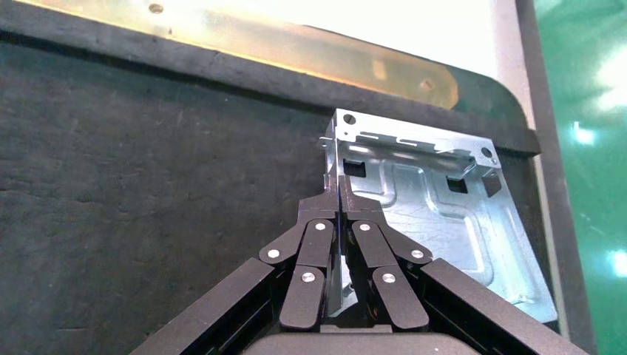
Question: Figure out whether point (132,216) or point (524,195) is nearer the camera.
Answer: point (132,216)

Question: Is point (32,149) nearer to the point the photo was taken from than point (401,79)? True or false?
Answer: true

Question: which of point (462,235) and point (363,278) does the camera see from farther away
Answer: point (462,235)

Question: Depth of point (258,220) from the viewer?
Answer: 0.185 m

